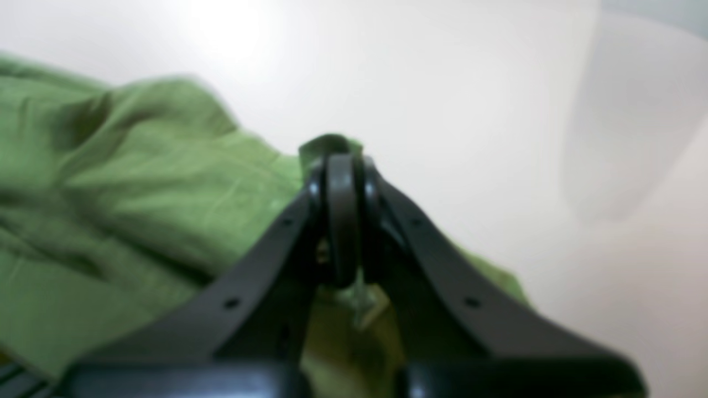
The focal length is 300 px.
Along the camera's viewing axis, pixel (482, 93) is 8.2 inches out.
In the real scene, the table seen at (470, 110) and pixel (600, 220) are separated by 4.9 inches, point to point.
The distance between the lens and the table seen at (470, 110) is 8.2 inches.
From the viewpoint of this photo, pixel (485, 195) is 8.1 inches away.
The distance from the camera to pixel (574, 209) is 8.5 inches.
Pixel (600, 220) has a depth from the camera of 8.6 inches.
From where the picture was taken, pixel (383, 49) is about 7.9 inches away.
